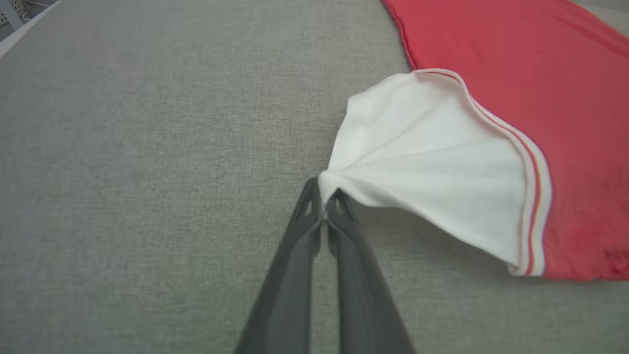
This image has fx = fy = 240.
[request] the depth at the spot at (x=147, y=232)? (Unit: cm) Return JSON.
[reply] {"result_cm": 13.2}
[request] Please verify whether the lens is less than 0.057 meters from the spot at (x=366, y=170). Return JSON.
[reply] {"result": false}
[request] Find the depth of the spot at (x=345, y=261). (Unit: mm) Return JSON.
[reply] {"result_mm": 68}
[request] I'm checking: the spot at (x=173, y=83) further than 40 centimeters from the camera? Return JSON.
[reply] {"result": false}
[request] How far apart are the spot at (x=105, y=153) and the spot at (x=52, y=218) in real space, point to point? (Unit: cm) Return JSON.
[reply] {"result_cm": 4.6}
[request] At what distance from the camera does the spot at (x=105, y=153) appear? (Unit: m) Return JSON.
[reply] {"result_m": 0.151}
